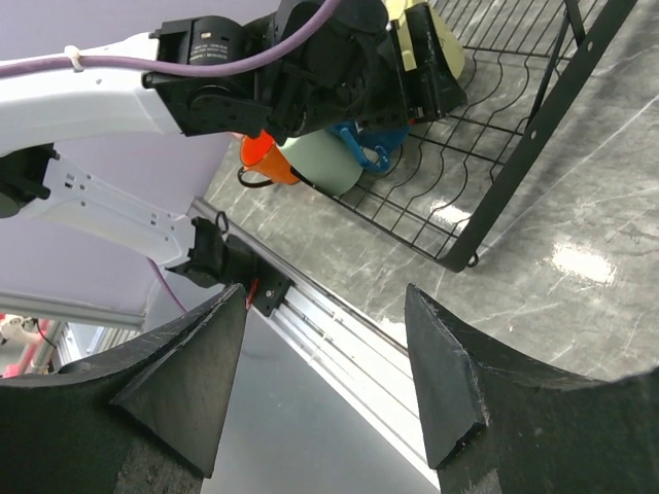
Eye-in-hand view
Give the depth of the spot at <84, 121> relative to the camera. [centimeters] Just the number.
30.8
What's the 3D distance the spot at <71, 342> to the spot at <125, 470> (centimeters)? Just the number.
126.7
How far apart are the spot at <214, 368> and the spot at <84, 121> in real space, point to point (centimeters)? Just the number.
28.5
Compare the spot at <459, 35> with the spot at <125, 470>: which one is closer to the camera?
spot at <125, 470>
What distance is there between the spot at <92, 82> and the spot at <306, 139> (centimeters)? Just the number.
23.9
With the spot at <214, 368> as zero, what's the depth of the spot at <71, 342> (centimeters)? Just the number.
99.3
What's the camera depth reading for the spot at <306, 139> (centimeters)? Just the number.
48.1
